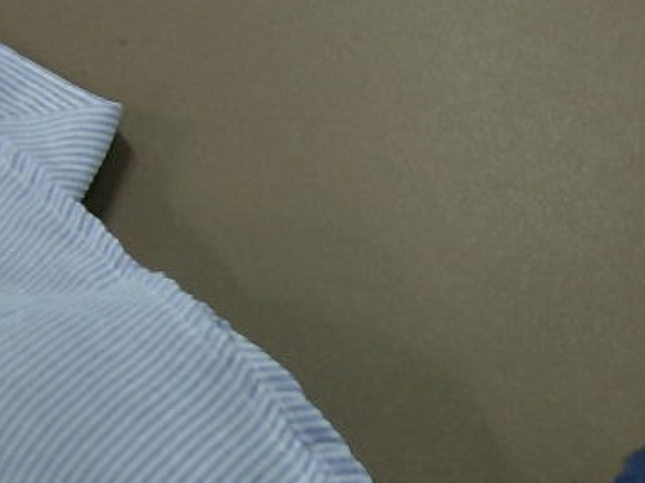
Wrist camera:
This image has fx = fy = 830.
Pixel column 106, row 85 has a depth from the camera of 26.1 cm.
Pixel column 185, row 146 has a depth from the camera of 24.3 cm.
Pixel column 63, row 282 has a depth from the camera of 20.8 cm.
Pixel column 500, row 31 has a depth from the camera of 23.2 cm.
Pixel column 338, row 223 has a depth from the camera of 21.9 cm.
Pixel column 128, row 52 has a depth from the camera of 26.5 cm.
